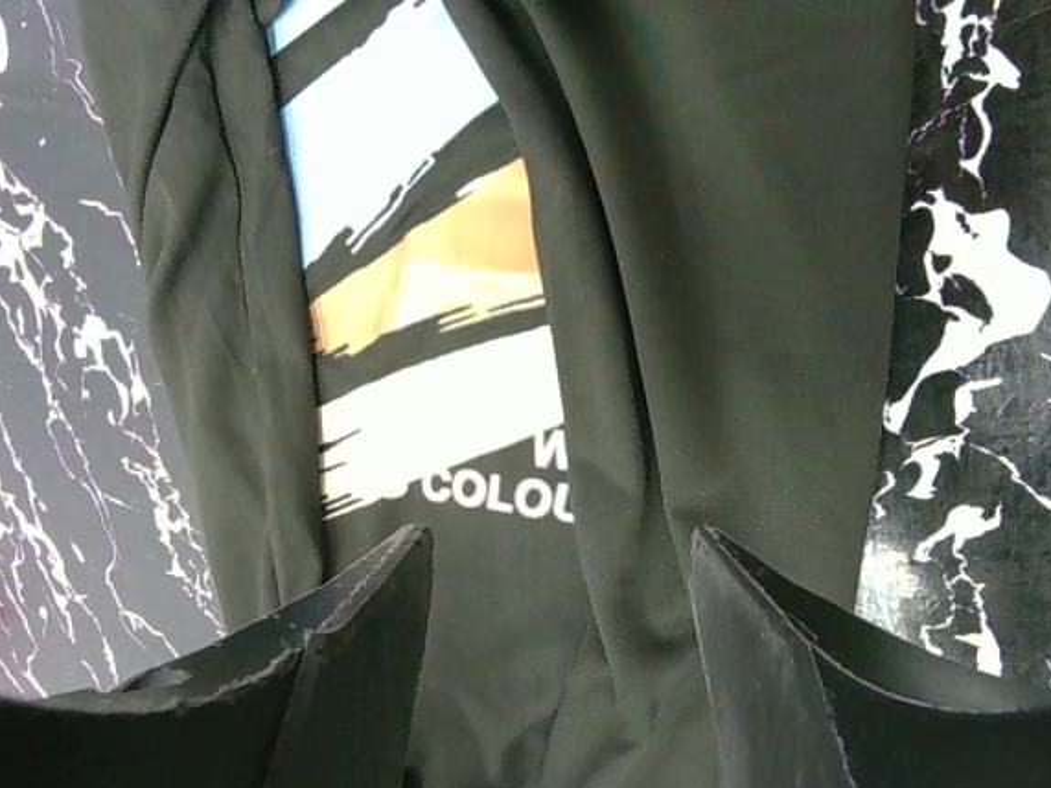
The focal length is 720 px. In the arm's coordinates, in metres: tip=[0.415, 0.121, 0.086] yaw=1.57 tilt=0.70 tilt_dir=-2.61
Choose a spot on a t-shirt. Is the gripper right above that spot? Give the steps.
T-shirt: at (711, 148)
Spot straight below the gripper: (657, 451)
Error right in the picture ≈ 0.013 m
Error up in the picture ≈ 0.083 m
Picture right, in the arm's axes = (cos(yaw), sin(yaw)) = (cos(1.57), sin(1.57)) = (0.001, 1.000)
Picture up, in the arm's axes = (-sin(yaw), cos(yaw)) = (-1.000, 0.001)
Move = error right × picture right + error up × picture up = 0.013 × (0.001, 1.000) + 0.083 × (-1.000, 0.001) = (-0.083, 0.013) m
Target = tip + move = (0.415, 0.121) + (-0.083, 0.013) = (0.332, 0.134) m
Distance to move = √((-0.083)² + 0.013²) = 0.084 m
Lined up (within 0.02 m)? 0.084 ≥ 0.02, so no
